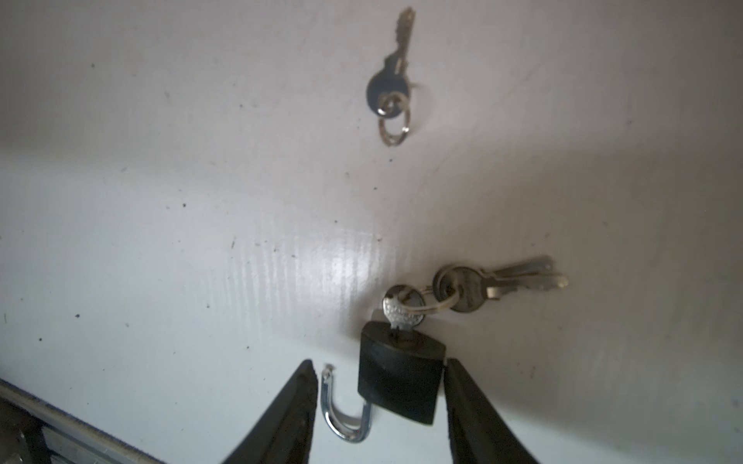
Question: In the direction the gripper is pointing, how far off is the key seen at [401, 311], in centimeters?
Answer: approximately 1.2 centimeters

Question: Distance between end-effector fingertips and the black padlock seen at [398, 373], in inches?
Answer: approximately 0.3 inches

